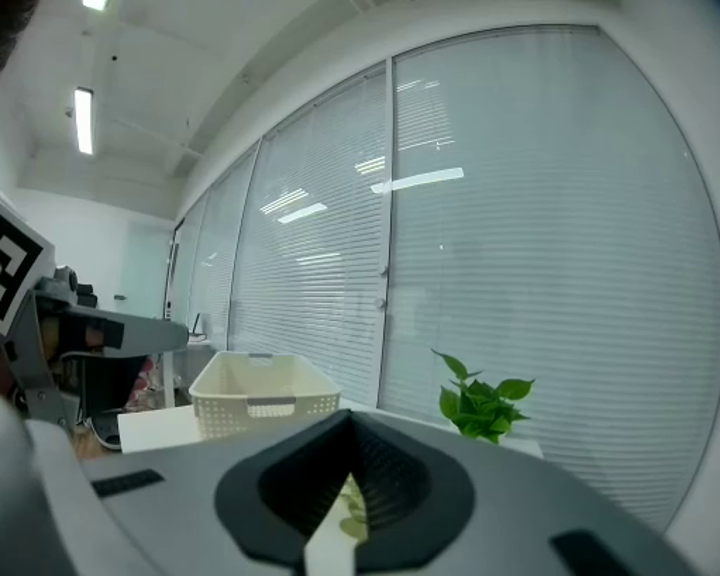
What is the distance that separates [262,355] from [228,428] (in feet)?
1.147

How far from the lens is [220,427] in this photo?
24.4 cm

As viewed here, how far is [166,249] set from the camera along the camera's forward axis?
2.952 metres

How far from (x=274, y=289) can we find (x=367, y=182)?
0.649 metres

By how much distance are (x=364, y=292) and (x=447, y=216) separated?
0.357 metres

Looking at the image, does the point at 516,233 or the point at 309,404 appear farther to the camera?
the point at 516,233

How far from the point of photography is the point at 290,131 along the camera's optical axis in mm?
1223

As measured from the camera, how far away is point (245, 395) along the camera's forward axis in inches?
21.07

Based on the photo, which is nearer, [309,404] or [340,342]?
[309,404]

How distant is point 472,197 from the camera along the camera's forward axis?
0.569m

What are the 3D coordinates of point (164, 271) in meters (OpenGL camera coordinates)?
(-3.358, 0.370, -2.903)

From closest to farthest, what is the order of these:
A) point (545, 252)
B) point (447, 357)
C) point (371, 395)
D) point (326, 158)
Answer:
point (447, 357)
point (545, 252)
point (371, 395)
point (326, 158)

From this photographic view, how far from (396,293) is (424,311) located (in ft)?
0.348

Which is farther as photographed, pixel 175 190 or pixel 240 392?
pixel 175 190

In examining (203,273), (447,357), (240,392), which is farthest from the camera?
(203,273)

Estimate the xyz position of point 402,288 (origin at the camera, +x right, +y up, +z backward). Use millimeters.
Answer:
(130, 1, -650)

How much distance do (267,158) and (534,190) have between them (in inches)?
61.18

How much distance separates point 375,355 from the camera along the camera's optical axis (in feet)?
2.120

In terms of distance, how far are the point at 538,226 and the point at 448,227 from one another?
24.8cm

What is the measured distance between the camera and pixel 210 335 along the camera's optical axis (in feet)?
4.688

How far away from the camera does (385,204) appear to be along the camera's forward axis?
0.723 meters

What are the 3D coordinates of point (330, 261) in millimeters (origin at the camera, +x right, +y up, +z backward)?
(-115, 105, -825)

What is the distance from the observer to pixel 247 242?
1.249 m
